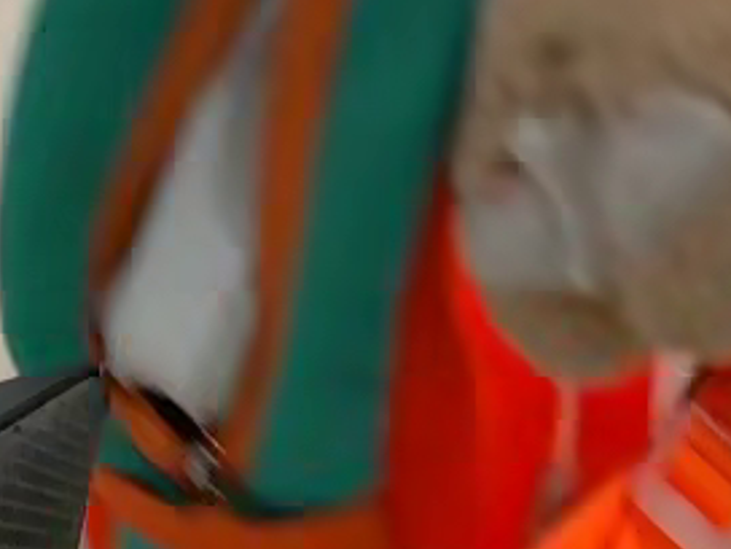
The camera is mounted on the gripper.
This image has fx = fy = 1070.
- Which one is deeper in the image, point x=710, y=63 or point x=614, y=345?
- point x=614, y=345
- Which has more distance from the camera: point x=92, y=378 or point x=662, y=224?
- point x=662, y=224
- What's the distance from my viewpoint to point x=552, y=160?
- around 12.7 centimeters
- I'm wondering how far point x=552, y=160 is from point x=662, y=224.
- around 1.5 centimeters
- Compute the depth of point x=654, y=170 in camera coordinates.
- around 12.4 centimeters
- In three-dimensional space, how far apart are point x=490, y=41 and point x=92, y=378?
- around 6.4 centimeters
- How far apart are point x=654, y=170 and point x=614, y=345 in real space, point to point?
- around 2.8 centimeters
